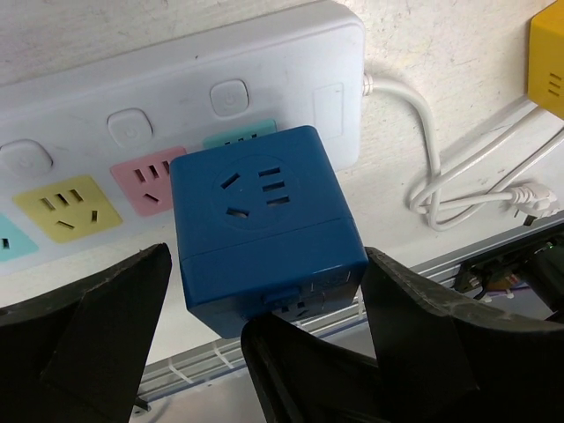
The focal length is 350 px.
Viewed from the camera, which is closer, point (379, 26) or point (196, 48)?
point (196, 48)

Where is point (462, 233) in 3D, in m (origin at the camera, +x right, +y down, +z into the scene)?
(0.185, 0.018, 0.340)

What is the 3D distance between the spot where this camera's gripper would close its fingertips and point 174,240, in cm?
10.5

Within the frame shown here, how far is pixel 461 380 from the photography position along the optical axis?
0.068 metres

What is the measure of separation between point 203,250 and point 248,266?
0.016 meters

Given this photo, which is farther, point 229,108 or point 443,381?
point 229,108

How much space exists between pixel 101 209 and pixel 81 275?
98mm

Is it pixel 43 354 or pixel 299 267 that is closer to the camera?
pixel 43 354

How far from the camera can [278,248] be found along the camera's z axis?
0.373 feet

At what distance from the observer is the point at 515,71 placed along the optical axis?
21.4cm

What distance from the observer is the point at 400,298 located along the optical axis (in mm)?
100

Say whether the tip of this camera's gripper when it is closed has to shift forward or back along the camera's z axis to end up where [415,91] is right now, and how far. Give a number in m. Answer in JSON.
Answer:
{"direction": "forward", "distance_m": 0.053}

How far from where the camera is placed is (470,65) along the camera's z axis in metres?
0.201

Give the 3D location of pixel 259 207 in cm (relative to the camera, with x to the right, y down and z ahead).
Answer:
(-0.6, -0.3, 12.2)

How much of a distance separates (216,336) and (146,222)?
208 mm

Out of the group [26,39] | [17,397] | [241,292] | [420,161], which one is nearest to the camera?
[17,397]

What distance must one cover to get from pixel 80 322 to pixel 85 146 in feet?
0.268

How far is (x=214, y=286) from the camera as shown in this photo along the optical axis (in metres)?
0.108

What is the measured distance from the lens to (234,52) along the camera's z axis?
0.133 metres

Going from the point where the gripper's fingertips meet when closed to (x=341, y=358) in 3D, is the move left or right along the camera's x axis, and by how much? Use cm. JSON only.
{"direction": "right", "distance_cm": 3.1}

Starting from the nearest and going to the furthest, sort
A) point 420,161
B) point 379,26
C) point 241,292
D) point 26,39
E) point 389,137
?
point 241,292, point 26,39, point 379,26, point 389,137, point 420,161

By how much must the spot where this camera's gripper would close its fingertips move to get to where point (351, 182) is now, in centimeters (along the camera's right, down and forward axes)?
(5.9, -3.9, 9.4)

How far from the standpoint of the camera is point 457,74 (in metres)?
0.203

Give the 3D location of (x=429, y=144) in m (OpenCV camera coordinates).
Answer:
(0.106, -0.048, 0.237)

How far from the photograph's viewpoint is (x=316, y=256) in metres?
0.111

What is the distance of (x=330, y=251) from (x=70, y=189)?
0.378ft

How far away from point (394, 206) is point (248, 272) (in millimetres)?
199
